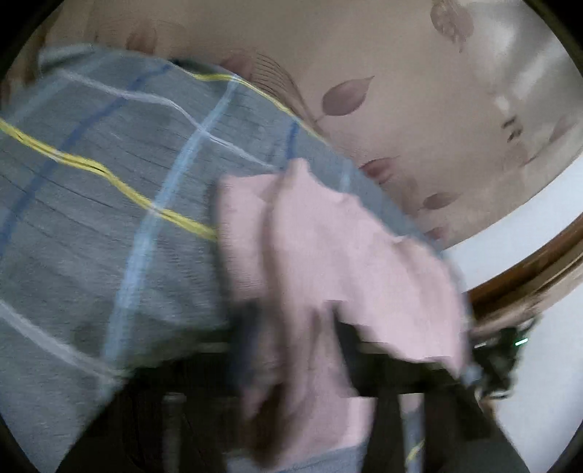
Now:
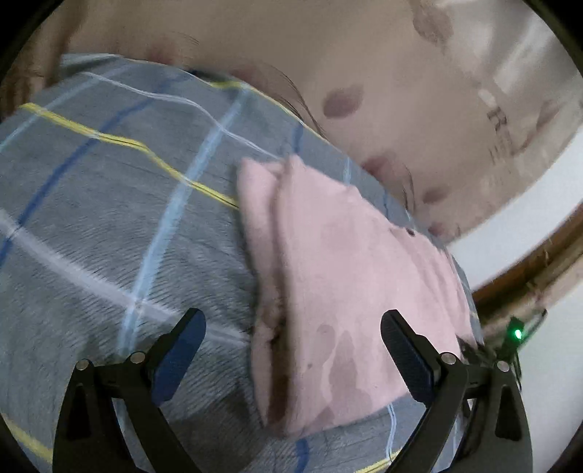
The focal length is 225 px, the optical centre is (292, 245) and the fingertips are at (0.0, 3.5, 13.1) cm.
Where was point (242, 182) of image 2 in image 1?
[225, 203]
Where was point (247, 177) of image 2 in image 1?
[231, 195]
